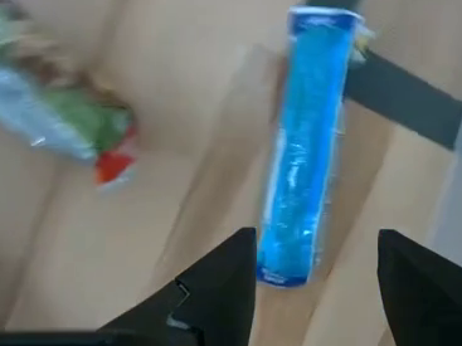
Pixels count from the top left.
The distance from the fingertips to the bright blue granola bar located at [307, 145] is 7 centimeters.
